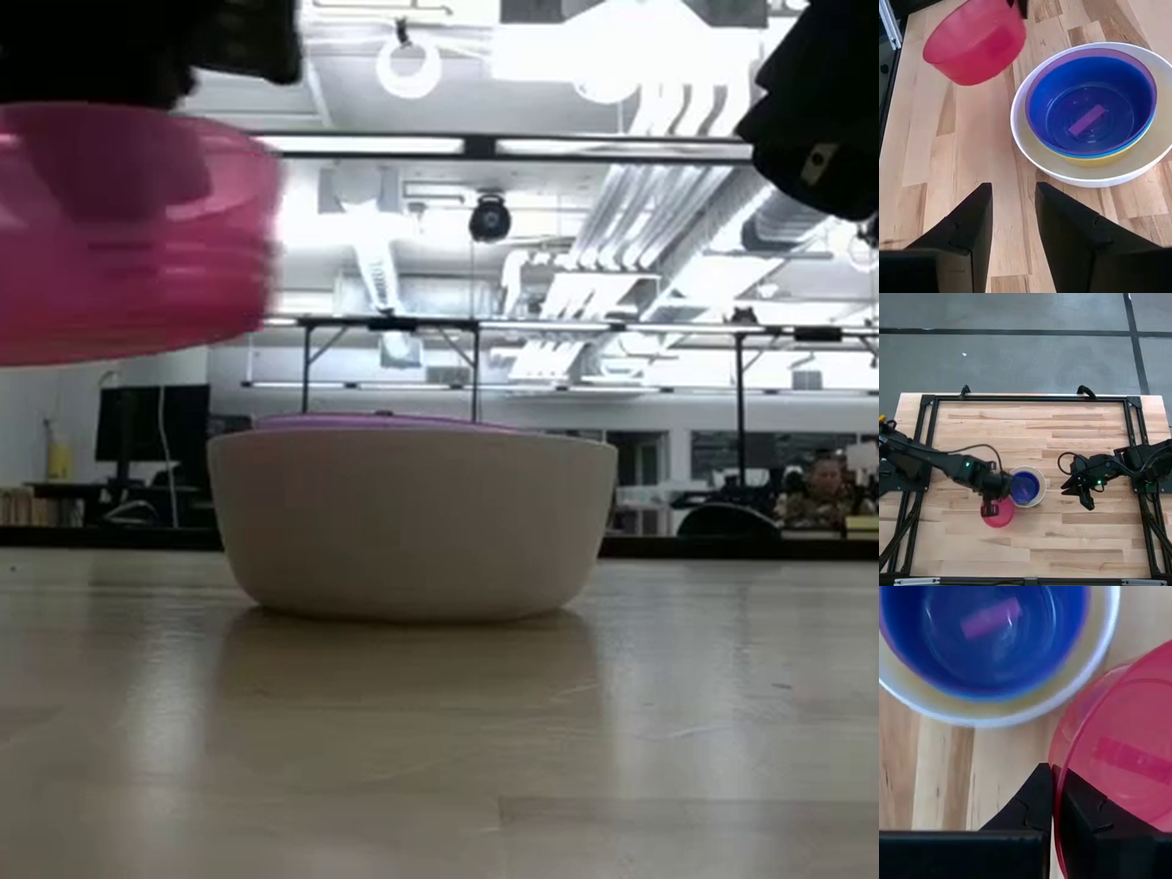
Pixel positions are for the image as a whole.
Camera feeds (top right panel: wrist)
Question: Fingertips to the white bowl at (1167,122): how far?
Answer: My estimate: 18.1 cm.

